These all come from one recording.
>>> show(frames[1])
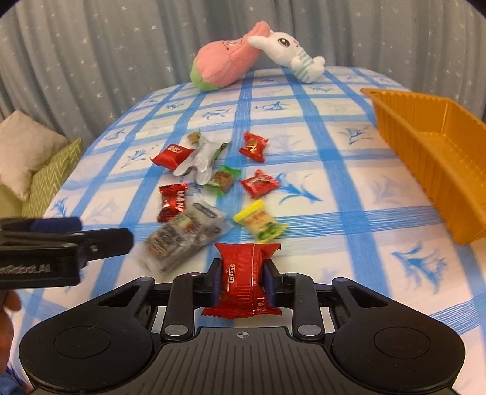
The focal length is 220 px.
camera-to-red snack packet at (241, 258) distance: 12.6 centimetres.
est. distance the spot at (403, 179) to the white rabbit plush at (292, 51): 38.8 centimetres.
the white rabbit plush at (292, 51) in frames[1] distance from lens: 41.5 centimetres.
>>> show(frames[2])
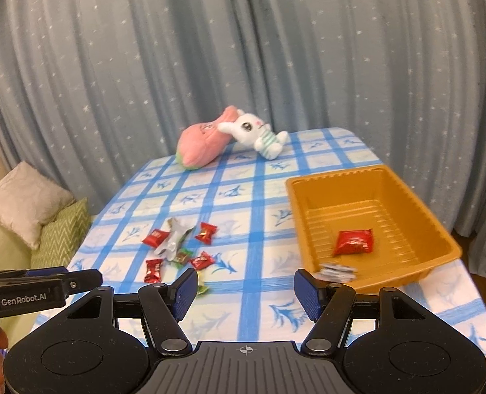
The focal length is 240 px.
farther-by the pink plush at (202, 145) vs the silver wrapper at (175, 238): 24.2 centimetres.
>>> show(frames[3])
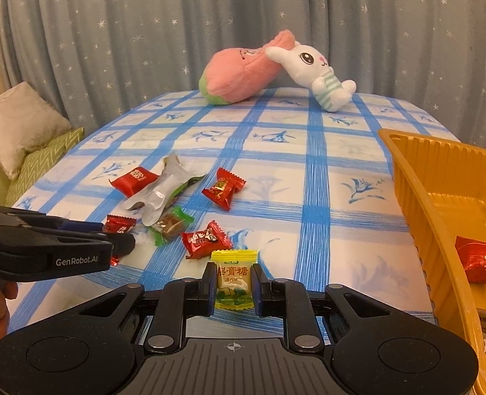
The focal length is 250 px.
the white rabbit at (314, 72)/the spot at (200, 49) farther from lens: The spot at (200, 49).
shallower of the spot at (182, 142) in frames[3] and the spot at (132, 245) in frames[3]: The spot at (132, 245) in frames[3].
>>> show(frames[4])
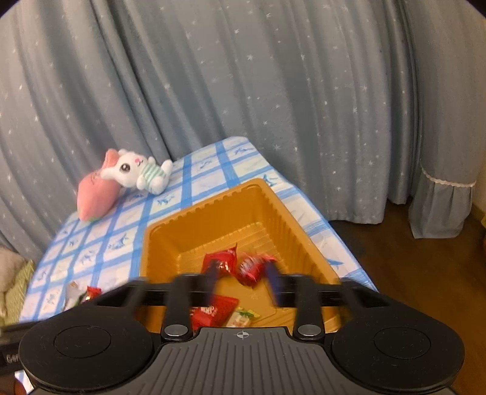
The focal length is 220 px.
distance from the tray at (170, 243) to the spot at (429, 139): 112.7 centimetres.
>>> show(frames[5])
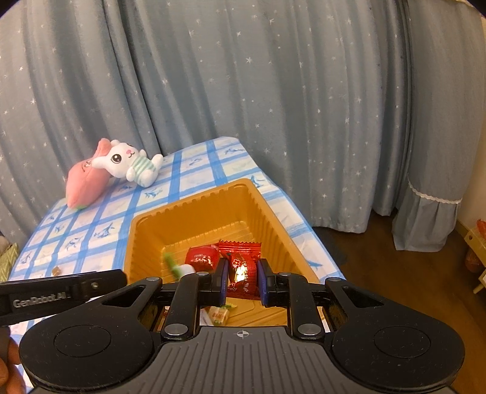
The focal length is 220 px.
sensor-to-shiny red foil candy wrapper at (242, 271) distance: 13.0 centimetres.
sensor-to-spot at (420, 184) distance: 84.9 centimetres.
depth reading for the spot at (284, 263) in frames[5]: 24.9 centimetres.
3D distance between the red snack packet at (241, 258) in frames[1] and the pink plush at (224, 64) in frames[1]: 47.5 centimetres.
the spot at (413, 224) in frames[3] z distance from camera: 18.7 centimetres.
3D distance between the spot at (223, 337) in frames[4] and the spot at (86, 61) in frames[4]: 83.9 centimetres.
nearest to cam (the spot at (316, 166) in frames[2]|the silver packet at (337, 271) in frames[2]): The silver packet at (337, 271) in frames[2].
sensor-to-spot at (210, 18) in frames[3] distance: 61.4 centimetres.
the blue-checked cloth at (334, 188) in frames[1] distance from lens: 22.2 centimetres.
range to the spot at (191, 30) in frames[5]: 59.5 centimetres.
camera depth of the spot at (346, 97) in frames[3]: 41.5 centimetres.
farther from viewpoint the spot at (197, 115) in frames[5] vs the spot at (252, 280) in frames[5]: The spot at (197, 115) in frames[5].
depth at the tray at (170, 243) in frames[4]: 36.5 centimetres.
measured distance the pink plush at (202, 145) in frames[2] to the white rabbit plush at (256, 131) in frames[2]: 16.0 centimetres.
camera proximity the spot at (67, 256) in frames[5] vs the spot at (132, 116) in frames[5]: The spot at (67, 256) in frames[5].
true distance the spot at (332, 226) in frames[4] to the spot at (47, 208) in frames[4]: 151.6 centimetres.
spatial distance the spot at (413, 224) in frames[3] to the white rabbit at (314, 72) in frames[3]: 35.1 centimetres.
